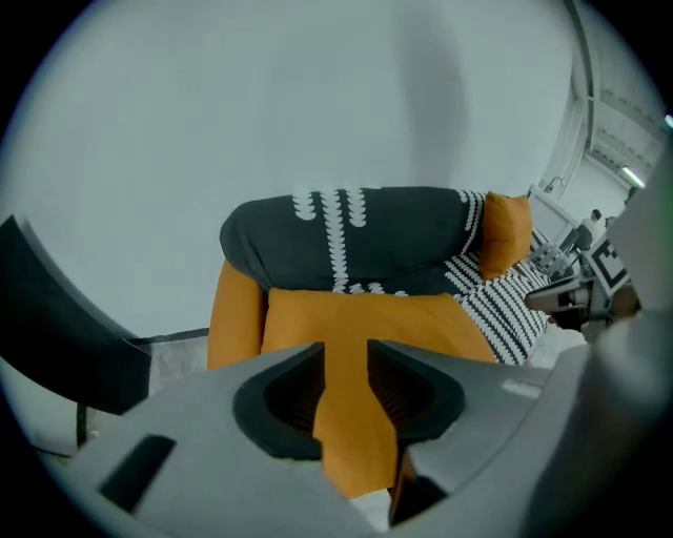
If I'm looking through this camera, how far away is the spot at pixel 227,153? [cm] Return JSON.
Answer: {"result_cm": 25.4}
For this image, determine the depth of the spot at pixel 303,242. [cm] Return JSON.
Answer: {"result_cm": 38.3}
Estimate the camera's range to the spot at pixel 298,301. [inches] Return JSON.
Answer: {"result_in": 12.3}
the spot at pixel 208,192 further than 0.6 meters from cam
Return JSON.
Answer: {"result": false}
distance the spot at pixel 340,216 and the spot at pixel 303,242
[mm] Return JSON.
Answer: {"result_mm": 111}
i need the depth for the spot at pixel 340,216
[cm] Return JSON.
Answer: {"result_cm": 38.7}
